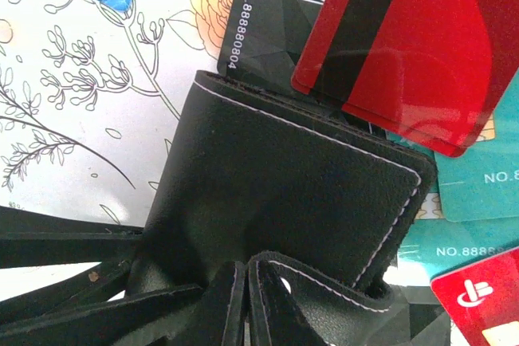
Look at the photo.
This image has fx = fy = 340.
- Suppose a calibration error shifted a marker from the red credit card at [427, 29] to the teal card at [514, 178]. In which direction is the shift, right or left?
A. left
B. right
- B
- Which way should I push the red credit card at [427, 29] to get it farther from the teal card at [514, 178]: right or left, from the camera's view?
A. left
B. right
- A
